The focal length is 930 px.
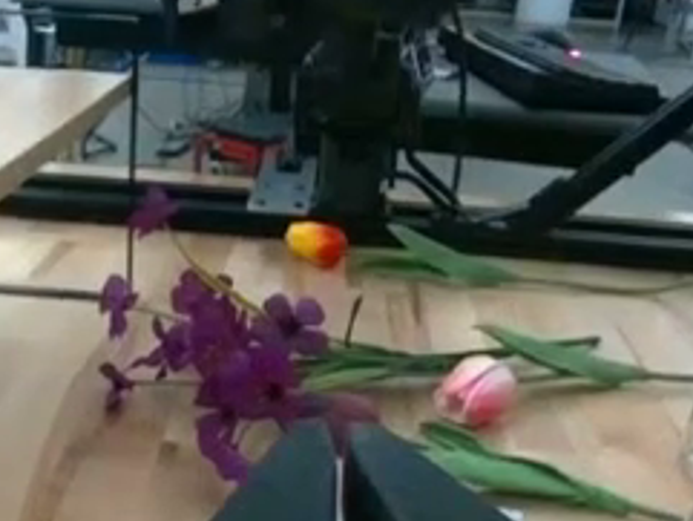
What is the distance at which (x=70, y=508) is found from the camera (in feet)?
1.279

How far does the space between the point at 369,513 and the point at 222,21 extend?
1.663 feet

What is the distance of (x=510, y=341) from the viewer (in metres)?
0.568

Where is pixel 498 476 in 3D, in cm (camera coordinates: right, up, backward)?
(7.0, -10.1, -44.0)

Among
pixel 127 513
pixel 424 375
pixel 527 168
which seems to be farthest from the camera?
pixel 527 168

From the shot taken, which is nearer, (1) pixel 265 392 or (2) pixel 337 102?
(1) pixel 265 392

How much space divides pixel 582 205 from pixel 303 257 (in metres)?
0.223

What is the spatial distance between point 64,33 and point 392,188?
453mm

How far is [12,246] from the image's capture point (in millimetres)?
676

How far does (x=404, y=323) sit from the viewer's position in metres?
0.611

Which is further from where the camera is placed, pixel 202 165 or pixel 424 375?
pixel 202 165

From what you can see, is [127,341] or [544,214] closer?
[127,341]

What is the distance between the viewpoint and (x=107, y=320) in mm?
573

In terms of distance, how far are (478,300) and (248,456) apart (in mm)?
267

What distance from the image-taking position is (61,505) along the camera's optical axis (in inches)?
15.41

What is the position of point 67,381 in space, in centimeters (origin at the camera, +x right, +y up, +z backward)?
(-15.3, -6.6, -49.4)

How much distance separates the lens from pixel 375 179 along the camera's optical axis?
0.748m

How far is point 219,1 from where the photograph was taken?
0.551m

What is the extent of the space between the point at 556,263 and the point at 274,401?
1.267 feet

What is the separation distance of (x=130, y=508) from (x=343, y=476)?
0.327 meters

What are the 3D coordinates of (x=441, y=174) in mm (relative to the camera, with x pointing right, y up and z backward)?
(89, 83, -922)

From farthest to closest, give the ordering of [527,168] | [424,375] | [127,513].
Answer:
[527,168] > [424,375] > [127,513]

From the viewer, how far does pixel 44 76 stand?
0.537 metres
